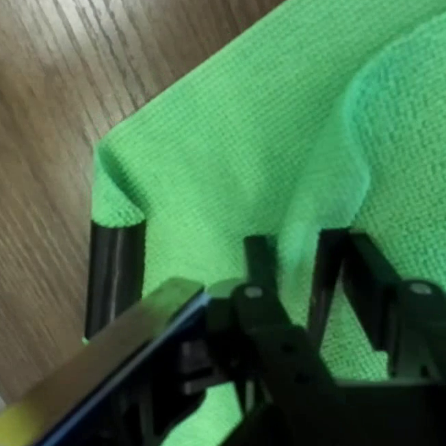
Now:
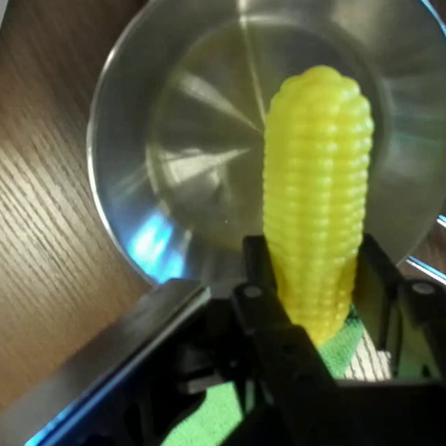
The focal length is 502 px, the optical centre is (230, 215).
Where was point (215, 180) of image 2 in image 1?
out of view
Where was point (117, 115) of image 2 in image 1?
out of view
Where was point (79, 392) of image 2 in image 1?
on the gripper
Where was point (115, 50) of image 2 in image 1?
out of view
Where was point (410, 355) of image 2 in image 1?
on the gripper
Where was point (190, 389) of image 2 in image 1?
on the gripper
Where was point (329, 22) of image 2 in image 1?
out of view
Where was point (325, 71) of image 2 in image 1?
out of view
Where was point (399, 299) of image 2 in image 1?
on the gripper
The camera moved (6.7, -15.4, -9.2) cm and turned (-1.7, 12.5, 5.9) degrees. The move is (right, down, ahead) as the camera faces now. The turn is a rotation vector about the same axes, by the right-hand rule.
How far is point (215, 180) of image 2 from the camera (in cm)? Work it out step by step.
In image 1: out of view, so can't triangulate
Depth ≈ 20.2 cm
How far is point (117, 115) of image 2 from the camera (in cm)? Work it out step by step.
In image 1: out of view, so can't triangulate
Depth ≈ 17.5 cm
